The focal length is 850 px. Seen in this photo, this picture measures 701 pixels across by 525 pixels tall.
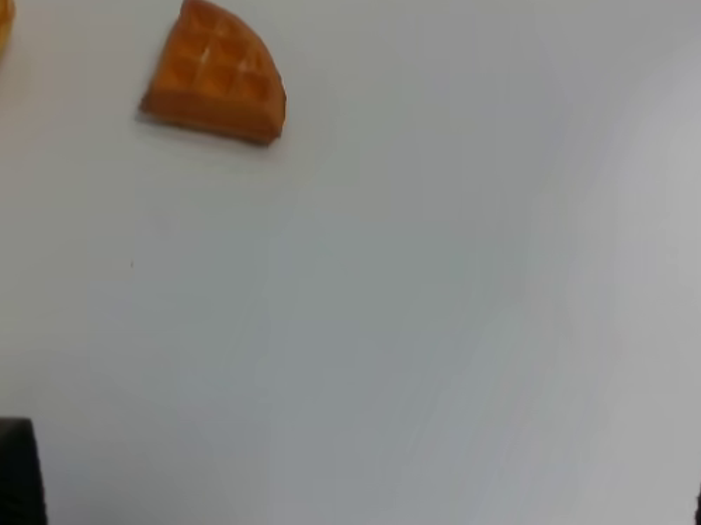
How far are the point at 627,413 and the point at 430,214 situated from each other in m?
0.152

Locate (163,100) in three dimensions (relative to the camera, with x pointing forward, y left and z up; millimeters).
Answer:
(497, 108, 94)

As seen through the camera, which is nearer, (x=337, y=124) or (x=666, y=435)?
(x=666, y=435)

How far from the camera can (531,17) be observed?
57.8cm

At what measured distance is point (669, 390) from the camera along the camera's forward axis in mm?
441

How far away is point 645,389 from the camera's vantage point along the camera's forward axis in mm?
441

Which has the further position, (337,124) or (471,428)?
(337,124)

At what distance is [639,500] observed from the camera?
412mm

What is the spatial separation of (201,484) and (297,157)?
0.200m

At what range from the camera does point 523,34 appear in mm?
569

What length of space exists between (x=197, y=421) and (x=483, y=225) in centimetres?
19.3

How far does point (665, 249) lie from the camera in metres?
0.485

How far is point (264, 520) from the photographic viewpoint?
401 millimetres

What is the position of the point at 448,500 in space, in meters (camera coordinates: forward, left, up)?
(0.409, -0.047, -0.114)

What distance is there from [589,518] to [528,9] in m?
0.342

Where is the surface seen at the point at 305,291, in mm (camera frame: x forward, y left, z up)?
(463, 24, -16)

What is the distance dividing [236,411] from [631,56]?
346 millimetres

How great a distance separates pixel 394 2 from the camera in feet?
1.906

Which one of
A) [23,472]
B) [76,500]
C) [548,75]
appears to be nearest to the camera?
[23,472]

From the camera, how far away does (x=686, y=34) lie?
575 mm

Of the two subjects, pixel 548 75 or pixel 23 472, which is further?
pixel 548 75

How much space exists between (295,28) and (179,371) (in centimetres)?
25.0

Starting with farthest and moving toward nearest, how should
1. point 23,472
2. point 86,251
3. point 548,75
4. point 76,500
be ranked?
point 548,75
point 86,251
point 76,500
point 23,472
